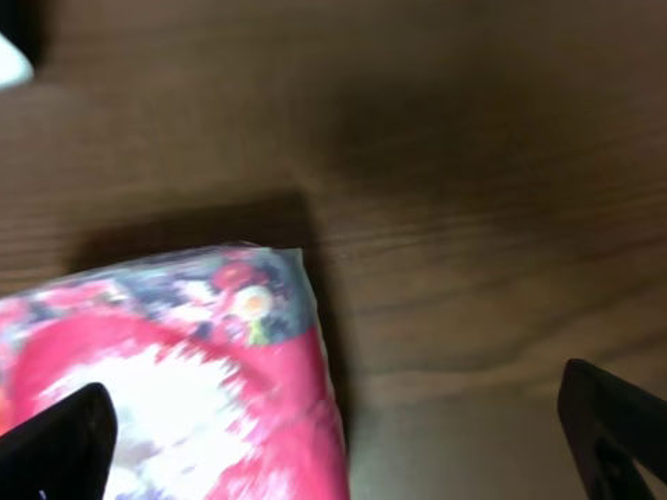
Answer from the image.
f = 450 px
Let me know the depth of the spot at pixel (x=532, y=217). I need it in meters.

0.226 m

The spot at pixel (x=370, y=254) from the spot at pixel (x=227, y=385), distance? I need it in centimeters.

9.7 cm

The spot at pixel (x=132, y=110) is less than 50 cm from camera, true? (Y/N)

Y

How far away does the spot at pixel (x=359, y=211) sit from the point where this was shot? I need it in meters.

0.229 m

